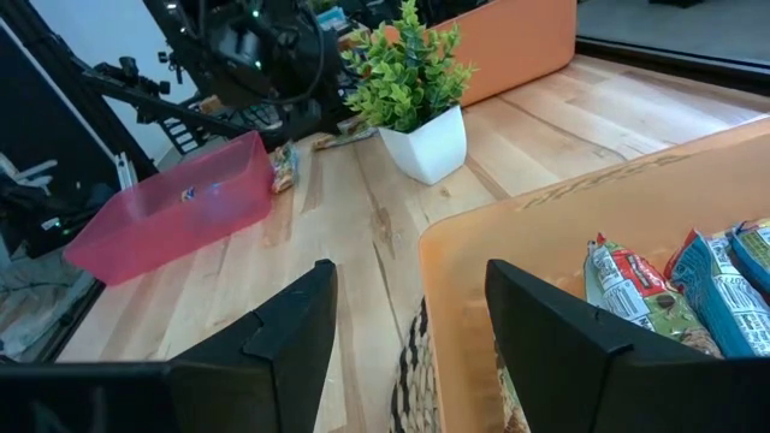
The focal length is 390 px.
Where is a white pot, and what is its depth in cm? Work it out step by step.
Pixel: (428, 150)
Endpoints: (394, 159), (465, 139)
Size in pixels = √((465 - 394)² + (159 - 139)²) = 74 px
Physical size ≈ 7.9 cm
Distance = focal length · physical size / size in pixels = 390 · 7.9 / 74 = 41.6 cm
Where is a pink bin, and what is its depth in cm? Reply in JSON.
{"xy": [205, 199], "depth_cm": 47.1}
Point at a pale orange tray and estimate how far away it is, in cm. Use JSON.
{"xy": [686, 188], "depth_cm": 21.5}
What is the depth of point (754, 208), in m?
0.217
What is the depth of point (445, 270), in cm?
23.9
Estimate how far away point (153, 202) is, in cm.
63.0
